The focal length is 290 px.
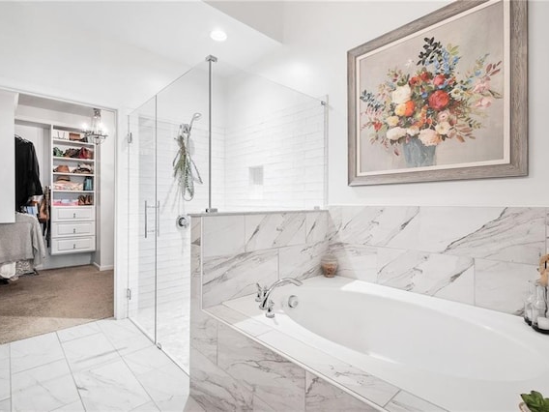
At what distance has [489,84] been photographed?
1.56m

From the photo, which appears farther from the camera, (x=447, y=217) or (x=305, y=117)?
(x=305, y=117)

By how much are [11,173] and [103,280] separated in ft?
5.41

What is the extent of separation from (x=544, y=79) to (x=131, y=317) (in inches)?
130

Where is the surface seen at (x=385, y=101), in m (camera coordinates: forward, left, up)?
(1.97, -0.74, 0.70)

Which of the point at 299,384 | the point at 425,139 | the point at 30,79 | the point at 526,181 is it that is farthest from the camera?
the point at 30,79

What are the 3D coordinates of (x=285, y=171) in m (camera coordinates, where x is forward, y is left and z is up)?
(2.41, -0.09, 0.28)

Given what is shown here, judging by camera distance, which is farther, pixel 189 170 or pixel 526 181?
pixel 189 170

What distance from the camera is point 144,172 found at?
8.18 ft

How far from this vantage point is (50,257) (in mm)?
4579

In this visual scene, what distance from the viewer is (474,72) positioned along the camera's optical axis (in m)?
1.61

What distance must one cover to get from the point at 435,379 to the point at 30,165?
17.1ft

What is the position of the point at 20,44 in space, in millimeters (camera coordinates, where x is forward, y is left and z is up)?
(2209, 1900, 1206)

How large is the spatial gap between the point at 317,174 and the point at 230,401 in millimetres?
1646

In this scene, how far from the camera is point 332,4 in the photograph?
7.55ft

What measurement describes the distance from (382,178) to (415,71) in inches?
27.1

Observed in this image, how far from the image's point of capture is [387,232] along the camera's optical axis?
2.00m

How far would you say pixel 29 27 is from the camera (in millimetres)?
2242

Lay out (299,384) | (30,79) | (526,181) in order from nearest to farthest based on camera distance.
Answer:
(299,384) < (526,181) < (30,79)

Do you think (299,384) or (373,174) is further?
(373,174)

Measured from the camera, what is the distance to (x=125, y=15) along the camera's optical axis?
7.65 feet

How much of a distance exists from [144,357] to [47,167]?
422 cm

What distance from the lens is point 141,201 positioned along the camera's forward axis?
2512 mm
